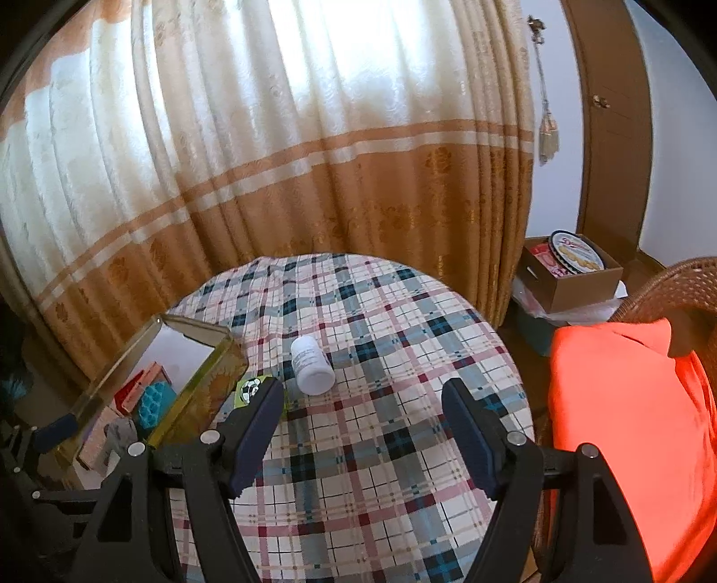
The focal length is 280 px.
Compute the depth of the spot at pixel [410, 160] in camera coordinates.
Its depth is about 60.2 centimeters.

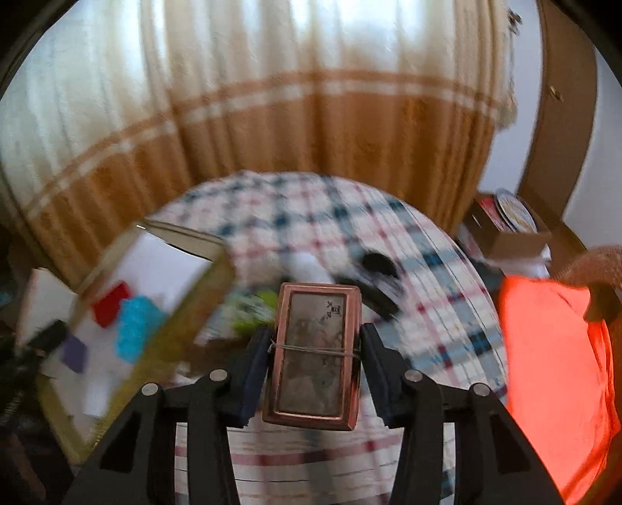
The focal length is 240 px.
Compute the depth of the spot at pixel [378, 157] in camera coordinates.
Its depth is about 63.7 centimeters.

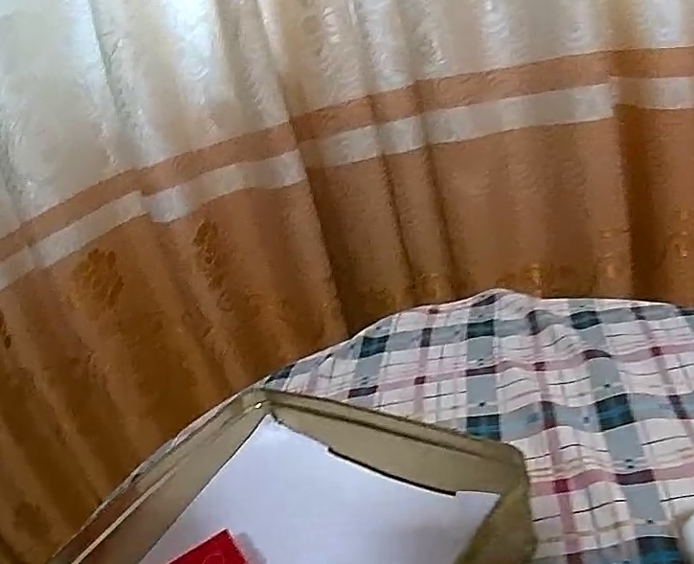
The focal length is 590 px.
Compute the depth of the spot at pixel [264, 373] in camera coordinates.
Its depth is about 73.7 centimeters.

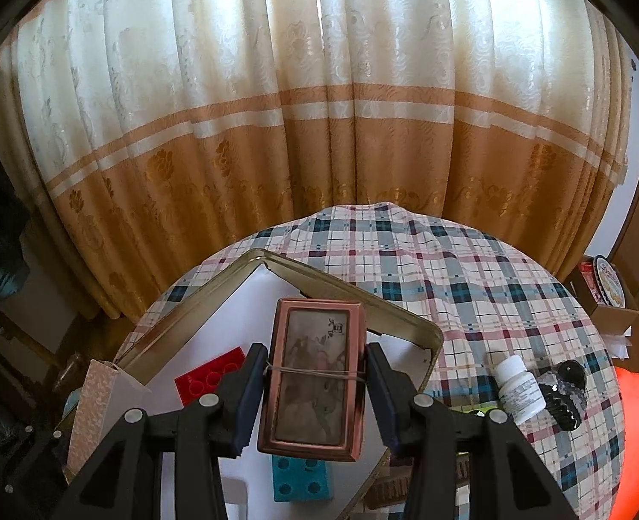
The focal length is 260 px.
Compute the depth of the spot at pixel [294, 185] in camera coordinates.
Its depth is about 55.1 centimeters.

